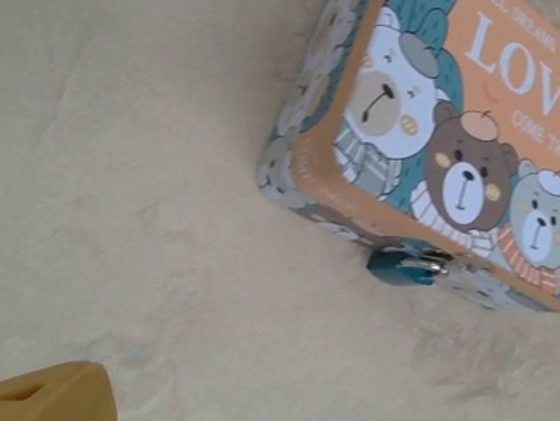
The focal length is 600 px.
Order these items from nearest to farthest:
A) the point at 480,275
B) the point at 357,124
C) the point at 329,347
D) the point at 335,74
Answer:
the point at 357,124
the point at 335,74
the point at 480,275
the point at 329,347

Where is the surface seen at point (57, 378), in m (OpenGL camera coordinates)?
(-0.031, -0.024, -0.091)

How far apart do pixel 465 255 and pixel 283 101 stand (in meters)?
0.114

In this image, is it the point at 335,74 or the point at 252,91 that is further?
the point at 252,91

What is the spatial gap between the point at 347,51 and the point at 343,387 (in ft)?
0.520

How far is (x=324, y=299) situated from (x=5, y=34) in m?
0.178

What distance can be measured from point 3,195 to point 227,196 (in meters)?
0.089

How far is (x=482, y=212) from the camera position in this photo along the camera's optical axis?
9.72 inches

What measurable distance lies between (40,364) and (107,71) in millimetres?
118

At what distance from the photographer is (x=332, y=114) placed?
9.02 inches

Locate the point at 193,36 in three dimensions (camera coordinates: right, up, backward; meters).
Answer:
(-0.039, 0.080, -0.276)

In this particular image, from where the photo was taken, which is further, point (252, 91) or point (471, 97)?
point (252, 91)

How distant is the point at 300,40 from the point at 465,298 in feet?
0.550

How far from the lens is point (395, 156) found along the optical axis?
22.9cm

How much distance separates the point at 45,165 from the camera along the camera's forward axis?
0.803ft

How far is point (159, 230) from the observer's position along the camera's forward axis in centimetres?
26.2

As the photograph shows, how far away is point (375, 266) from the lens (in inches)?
11.80

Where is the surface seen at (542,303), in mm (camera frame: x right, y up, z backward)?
(125, -44, -278)

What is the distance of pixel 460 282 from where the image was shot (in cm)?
30.0

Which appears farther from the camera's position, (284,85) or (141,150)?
(284,85)

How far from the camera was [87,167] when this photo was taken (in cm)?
25.1

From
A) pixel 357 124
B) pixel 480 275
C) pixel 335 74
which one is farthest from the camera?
pixel 480 275

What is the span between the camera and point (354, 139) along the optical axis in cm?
22.1
